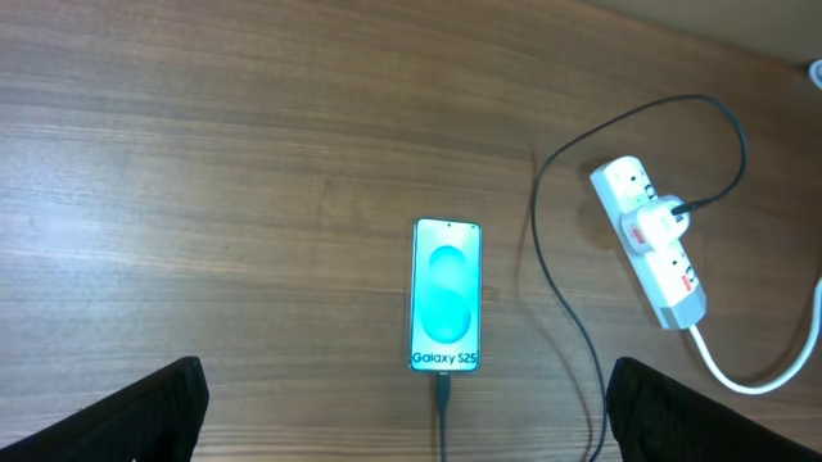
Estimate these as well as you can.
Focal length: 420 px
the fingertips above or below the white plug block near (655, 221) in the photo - Below
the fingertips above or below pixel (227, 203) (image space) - Below
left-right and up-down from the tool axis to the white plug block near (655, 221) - Right: 25.8 centimetres and down: 11.0 centimetres
